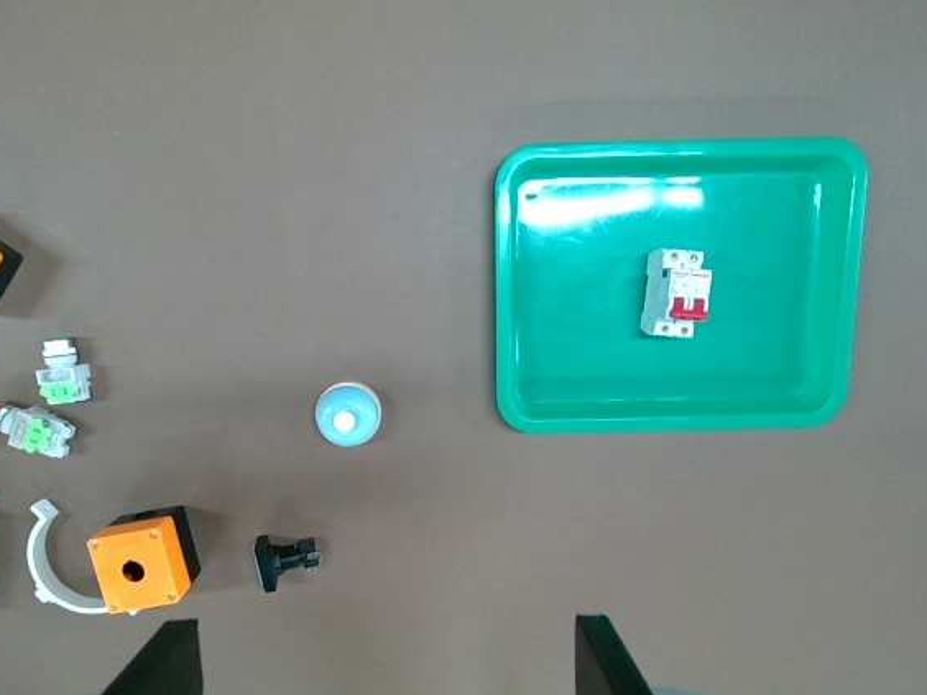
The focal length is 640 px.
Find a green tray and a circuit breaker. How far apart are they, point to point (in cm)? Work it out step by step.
Green tray: at (558, 395), depth ≈ 63.0 cm
Circuit breaker: at (679, 293), depth ≈ 54.7 cm
Difference in the image plane ≈ 12.5 cm
Depth difference = 63.0 − 54.7 = 8.3 cm
Distance = √(difference in the image plane² + depth difference²) = √(12.5² + 8.3²) = 15.0 cm
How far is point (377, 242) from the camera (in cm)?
60.7
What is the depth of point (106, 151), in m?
0.594
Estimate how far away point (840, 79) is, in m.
0.575
